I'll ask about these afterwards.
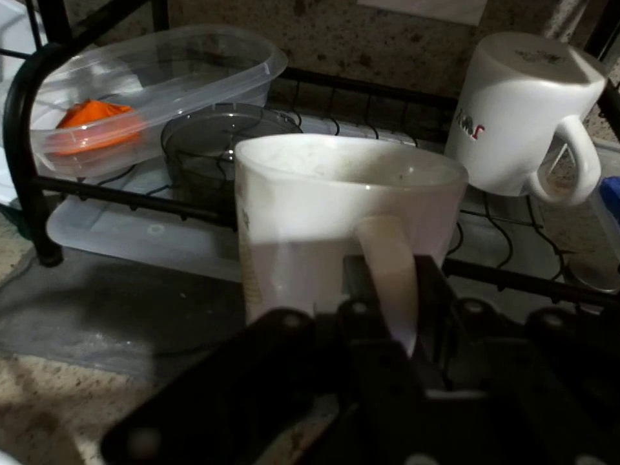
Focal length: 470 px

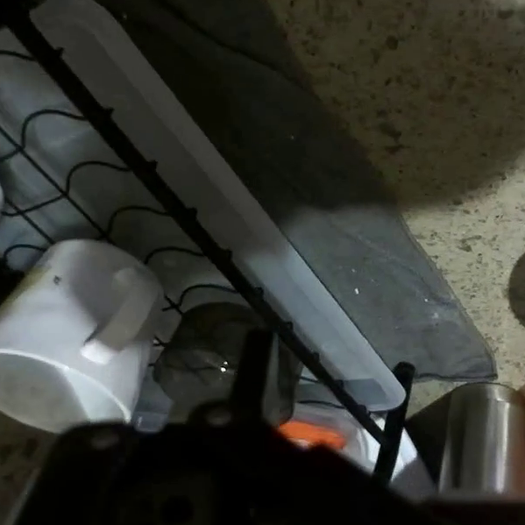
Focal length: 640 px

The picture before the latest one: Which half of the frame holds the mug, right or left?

Right

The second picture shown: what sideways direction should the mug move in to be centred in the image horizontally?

Right

